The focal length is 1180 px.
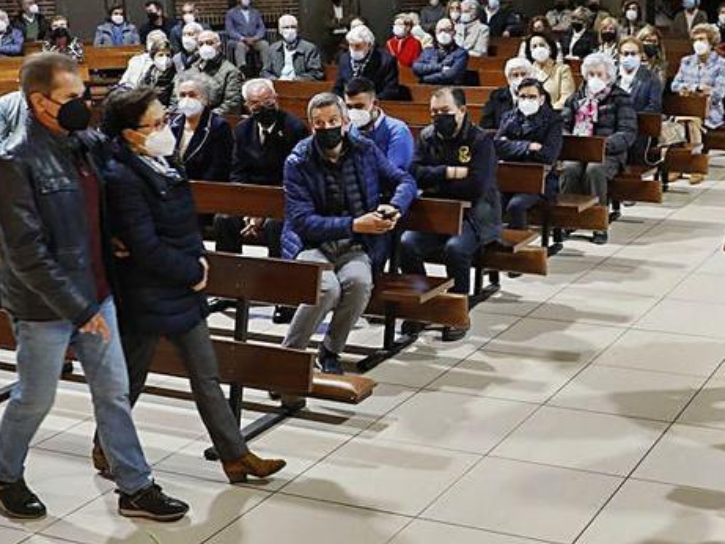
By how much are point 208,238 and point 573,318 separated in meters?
2.63

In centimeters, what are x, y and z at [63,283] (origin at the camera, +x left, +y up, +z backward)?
(96, -3, -403)

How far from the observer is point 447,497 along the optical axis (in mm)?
4460

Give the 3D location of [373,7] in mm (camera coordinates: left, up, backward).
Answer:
(-194, 4229, -18801)

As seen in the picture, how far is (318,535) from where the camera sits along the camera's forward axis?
4.25 metres

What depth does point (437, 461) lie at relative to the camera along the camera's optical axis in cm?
478

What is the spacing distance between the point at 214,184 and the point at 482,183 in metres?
1.42

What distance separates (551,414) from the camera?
5.17 meters

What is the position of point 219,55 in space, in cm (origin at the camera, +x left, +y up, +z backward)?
(125, 194, -1073)

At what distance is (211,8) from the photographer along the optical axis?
60.3ft

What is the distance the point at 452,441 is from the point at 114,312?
1.51m

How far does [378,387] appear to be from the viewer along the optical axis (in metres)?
5.61

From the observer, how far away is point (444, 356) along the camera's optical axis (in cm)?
596

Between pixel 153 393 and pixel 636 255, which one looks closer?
pixel 153 393

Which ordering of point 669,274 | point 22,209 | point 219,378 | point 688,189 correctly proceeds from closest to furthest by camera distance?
point 22,209
point 219,378
point 669,274
point 688,189

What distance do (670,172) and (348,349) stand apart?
15.4 feet

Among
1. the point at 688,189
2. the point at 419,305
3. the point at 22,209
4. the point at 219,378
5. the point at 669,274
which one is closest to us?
the point at 22,209

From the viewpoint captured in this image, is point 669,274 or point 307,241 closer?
point 307,241

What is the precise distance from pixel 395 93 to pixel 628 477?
21.5 feet

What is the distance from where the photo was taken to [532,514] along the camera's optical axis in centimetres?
427

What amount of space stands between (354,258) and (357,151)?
521 mm

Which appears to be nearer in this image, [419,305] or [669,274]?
[419,305]

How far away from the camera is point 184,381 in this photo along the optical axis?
236 inches
